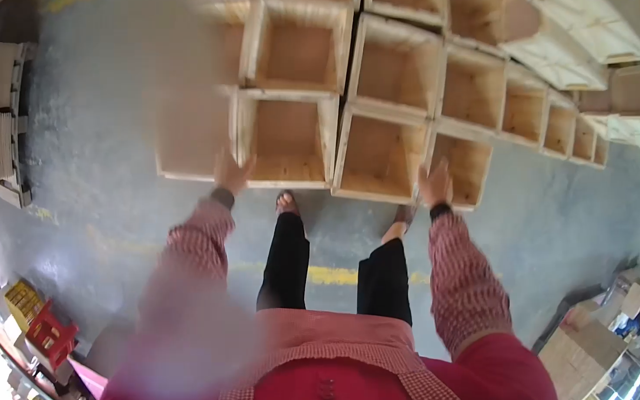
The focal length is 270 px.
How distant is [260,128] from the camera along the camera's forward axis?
2.645ft

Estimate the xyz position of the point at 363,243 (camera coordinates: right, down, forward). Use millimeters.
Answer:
(196, 198, 1193)

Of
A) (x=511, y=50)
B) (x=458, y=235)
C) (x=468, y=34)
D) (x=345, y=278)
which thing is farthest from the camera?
(x=345, y=278)

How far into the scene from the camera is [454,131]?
659mm

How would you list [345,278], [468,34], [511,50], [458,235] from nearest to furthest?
[458,235] → [511,50] → [468,34] → [345,278]

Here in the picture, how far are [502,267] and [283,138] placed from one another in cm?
159.7

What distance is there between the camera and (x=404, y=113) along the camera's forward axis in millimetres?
656

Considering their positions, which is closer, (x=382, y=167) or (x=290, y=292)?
(x=290, y=292)

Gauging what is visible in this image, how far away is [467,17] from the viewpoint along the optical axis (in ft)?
2.462

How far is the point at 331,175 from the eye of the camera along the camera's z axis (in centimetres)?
68.5

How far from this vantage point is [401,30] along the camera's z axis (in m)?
0.607

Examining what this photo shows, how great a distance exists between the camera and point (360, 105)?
2.081ft

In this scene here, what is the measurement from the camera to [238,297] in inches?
43.79

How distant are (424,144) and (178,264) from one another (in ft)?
2.097

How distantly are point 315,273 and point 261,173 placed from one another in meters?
0.697

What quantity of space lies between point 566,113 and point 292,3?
1.080 metres

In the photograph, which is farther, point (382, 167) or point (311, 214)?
point (311, 214)

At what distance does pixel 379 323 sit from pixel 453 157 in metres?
0.652

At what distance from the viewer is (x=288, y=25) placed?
26.12 inches

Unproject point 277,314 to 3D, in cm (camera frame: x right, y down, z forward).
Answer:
(-10.4, 28.1, 61.0)

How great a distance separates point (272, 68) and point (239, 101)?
0.895ft

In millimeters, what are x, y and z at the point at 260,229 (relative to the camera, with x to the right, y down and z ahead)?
(-244, 125, 1082)

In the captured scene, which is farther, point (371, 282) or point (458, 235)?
point (371, 282)
